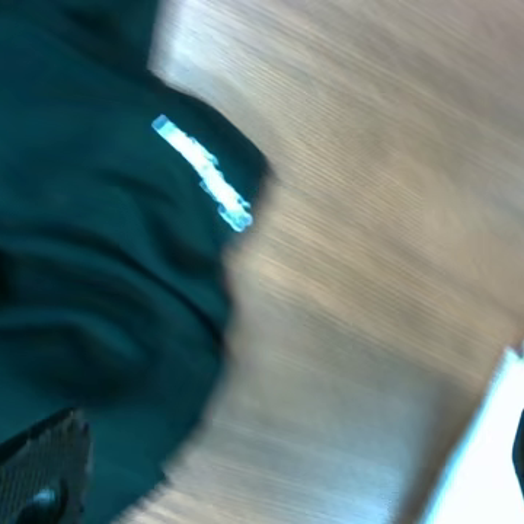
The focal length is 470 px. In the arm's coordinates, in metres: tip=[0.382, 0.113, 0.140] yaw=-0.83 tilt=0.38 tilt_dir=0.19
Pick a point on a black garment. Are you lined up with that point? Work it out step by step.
Black garment: pixel (35, 233)
Where the gripper would land: (243, 289)
Offset right in the image ≈ -0.085 m
Offset up in the image ≈ 0.032 m
Image right, in the arm's axes = (cos(yaw), sin(yaw)) = (cos(-0.83), sin(-0.83)) = (0.675, -0.738)
Image up, in the arm's axes = (-sin(yaw), cos(yaw)) = (0.738, 0.675)
Move = offset right * image right + offset up * image up = -0.085 * (0.675, -0.738) + 0.032 * (0.738, 0.675) = (-0.034, 0.084) m
New position = tip + move = (0.382, 0.113) + (-0.034, 0.084) = (0.348, 0.197) m
Distance to move = sqrt((-0.034)^2 + 0.084^2) = 0.091 m
Lined up (within 0.02 m)? 0.091 >= 0.02, so no
